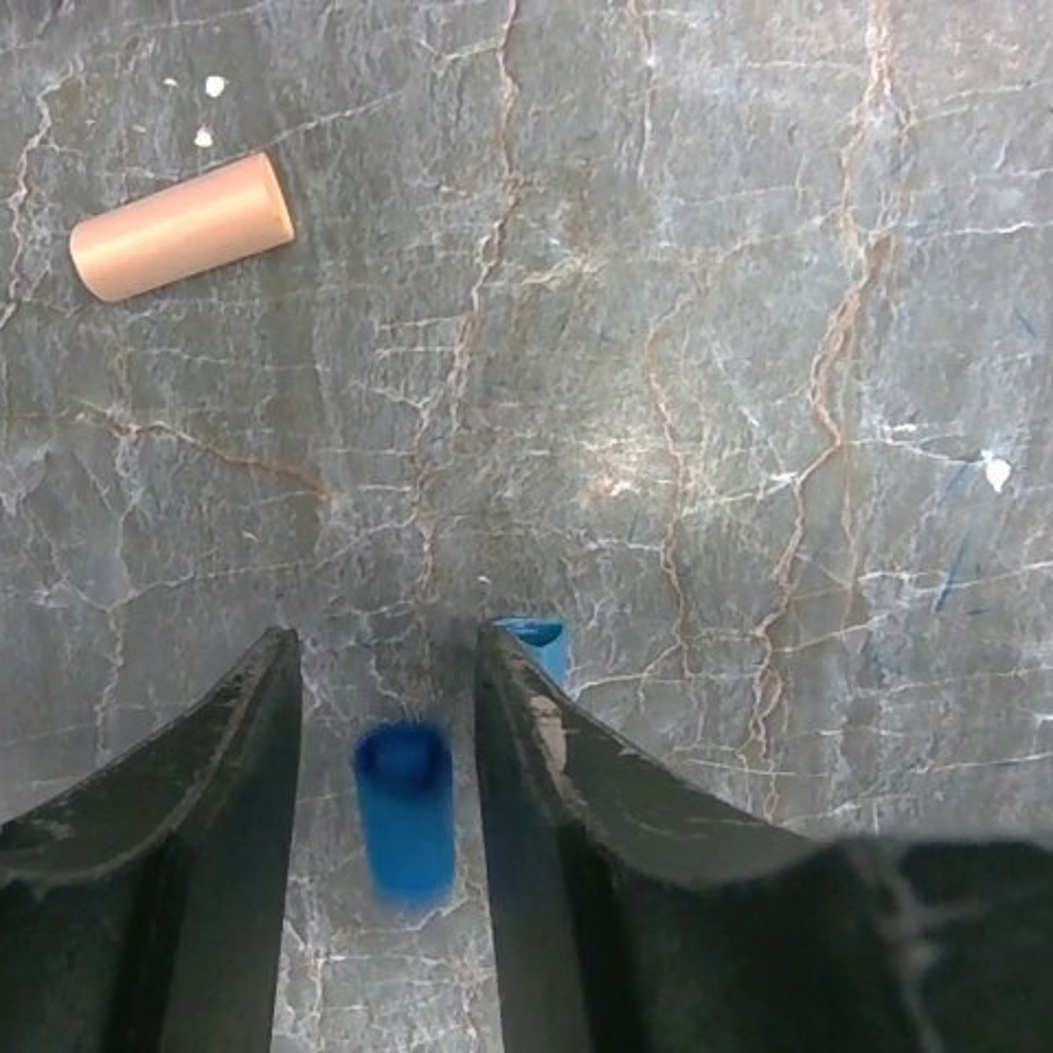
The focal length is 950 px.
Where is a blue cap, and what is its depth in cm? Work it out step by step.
Pixel: (402, 808)
Edge pixels: (362, 818), (454, 814)
Apparent size = √((454 - 362)² + (818 - 814)²) = 92 px
Real size ≈ 1.6 cm
Depth = focal length · real size / apparent size = 950 · 1.6 / 92 = 16.5 cm
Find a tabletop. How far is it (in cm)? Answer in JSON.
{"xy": [773, 330], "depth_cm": 14.2}
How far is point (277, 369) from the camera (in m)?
0.15
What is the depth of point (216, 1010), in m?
0.08
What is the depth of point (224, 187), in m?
0.13
